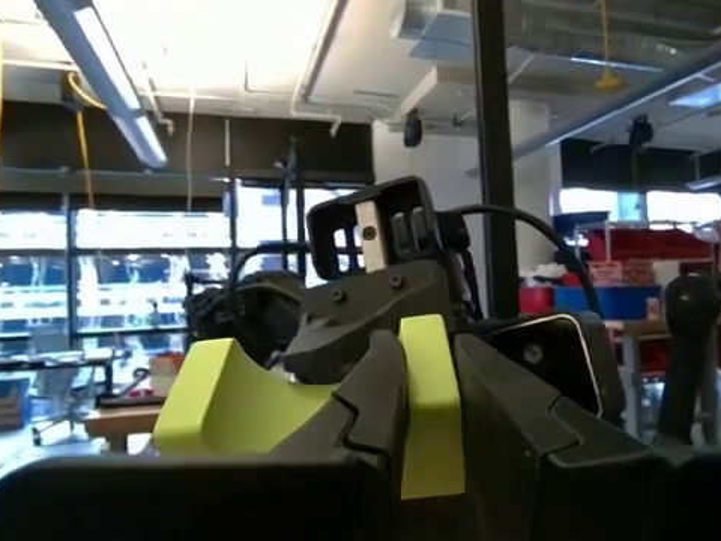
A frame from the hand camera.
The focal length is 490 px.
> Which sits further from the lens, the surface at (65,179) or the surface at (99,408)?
The surface at (65,179).
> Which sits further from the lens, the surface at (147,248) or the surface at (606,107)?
The surface at (147,248).
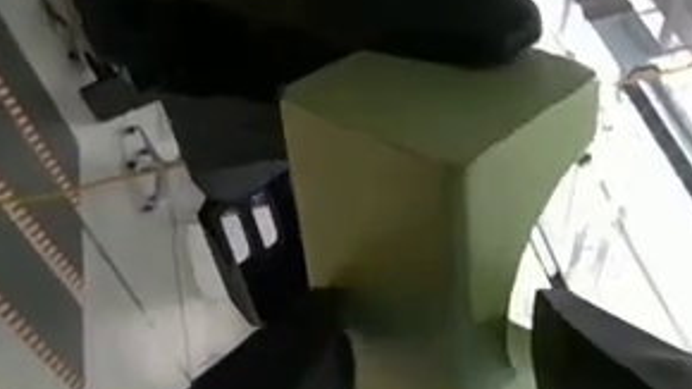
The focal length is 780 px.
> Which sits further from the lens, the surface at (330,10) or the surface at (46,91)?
The surface at (46,91).
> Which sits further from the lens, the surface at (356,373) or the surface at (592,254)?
The surface at (592,254).
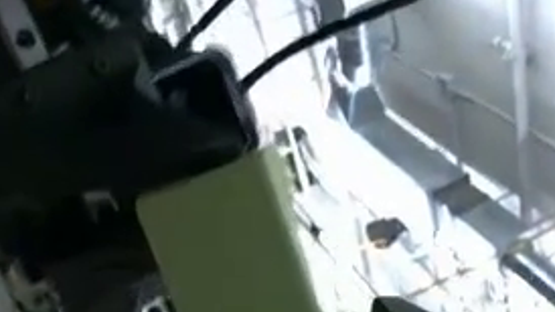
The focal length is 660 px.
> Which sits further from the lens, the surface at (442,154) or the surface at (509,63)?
The surface at (442,154).
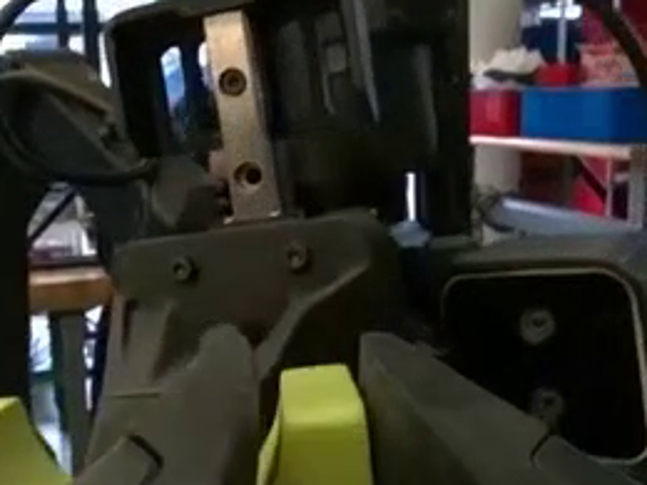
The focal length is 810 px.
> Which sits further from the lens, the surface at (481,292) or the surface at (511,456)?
The surface at (481,292).
